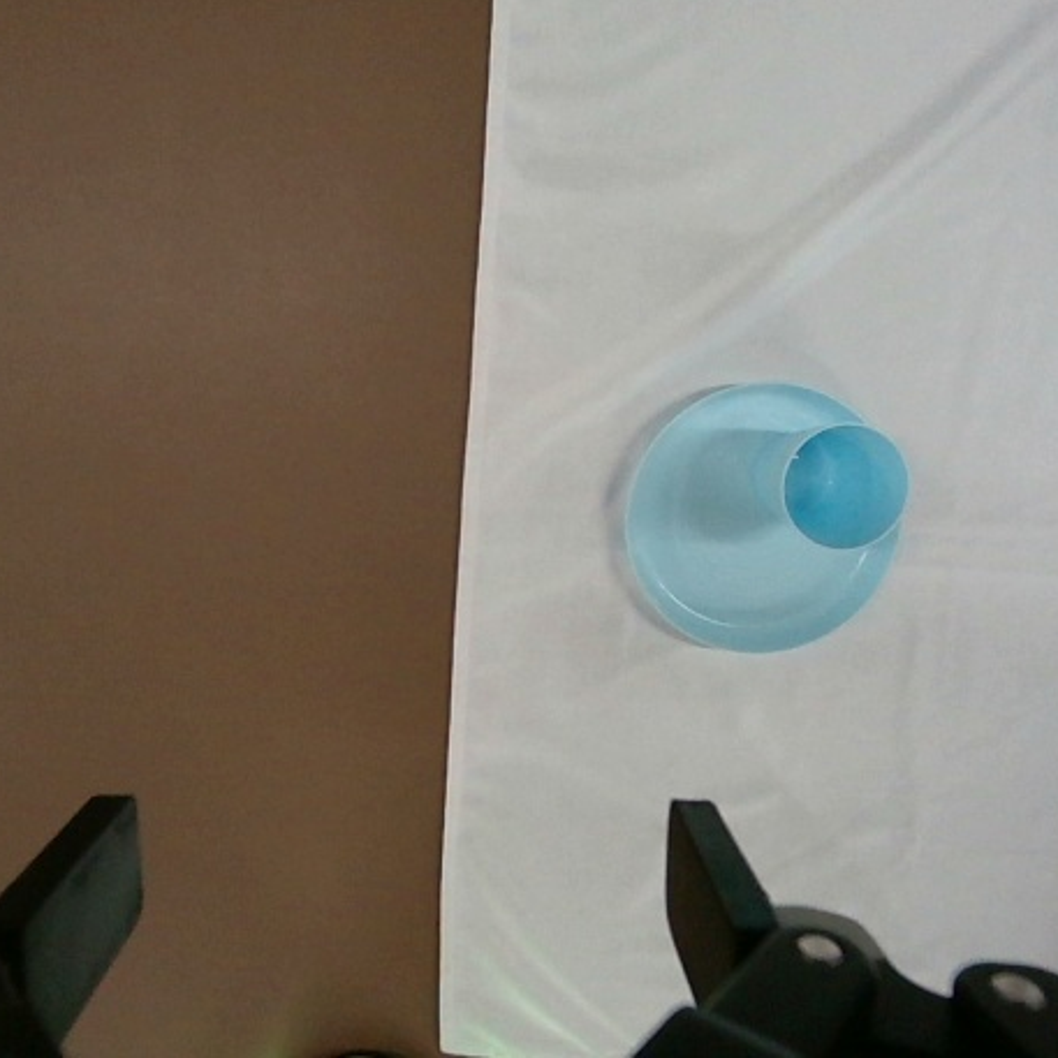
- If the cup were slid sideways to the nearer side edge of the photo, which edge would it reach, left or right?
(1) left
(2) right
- 2
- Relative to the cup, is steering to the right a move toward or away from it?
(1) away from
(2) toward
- 2
